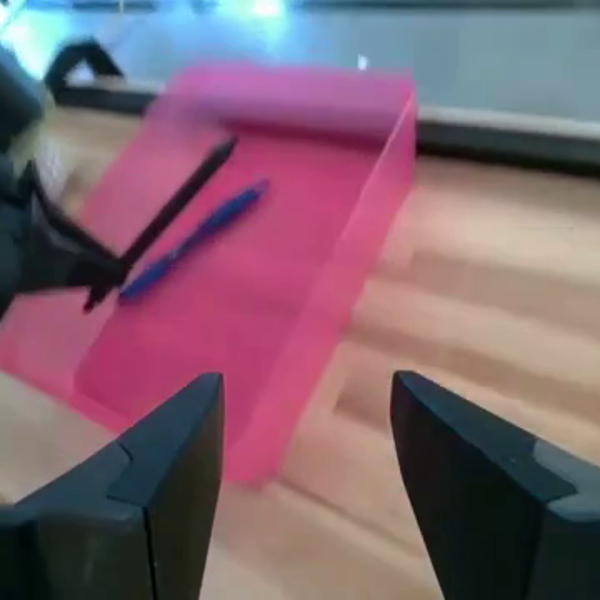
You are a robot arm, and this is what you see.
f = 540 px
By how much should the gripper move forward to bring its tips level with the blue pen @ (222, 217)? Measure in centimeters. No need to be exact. 30
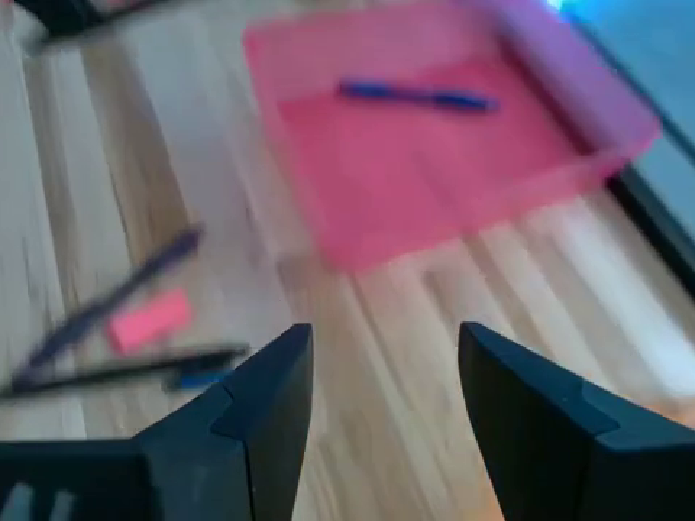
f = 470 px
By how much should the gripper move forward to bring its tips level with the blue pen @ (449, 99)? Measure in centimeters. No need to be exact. 33
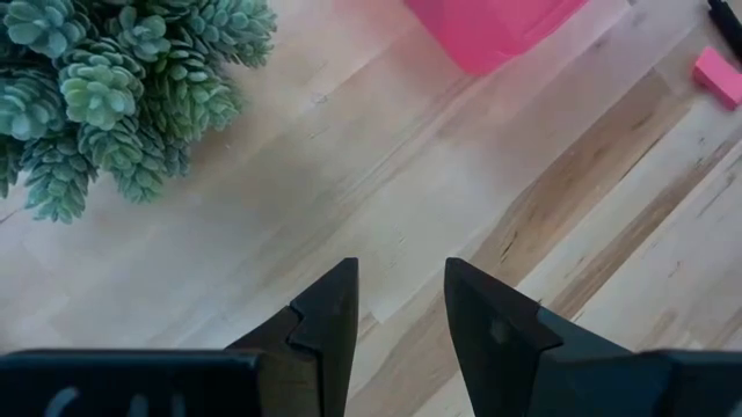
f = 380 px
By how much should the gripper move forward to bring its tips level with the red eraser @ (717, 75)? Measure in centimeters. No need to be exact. 21
